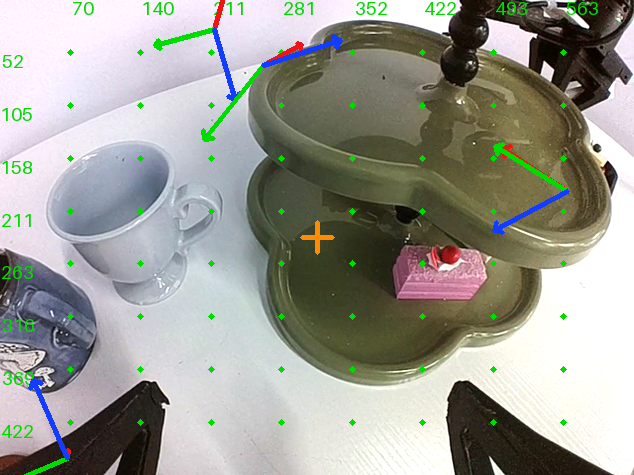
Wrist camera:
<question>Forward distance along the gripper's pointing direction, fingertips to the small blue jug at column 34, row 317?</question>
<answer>Roughly 52 millimetres.</answer>
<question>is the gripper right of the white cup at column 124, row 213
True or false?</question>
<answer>True.</answer>
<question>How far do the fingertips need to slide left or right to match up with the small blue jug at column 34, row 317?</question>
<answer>163 millimetres to the left.</answer>
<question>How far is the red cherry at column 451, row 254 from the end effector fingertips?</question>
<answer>Roughly 171 millimetres.</answer>
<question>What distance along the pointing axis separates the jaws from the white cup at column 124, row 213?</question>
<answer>Roughly 151 millimetres.</answer>
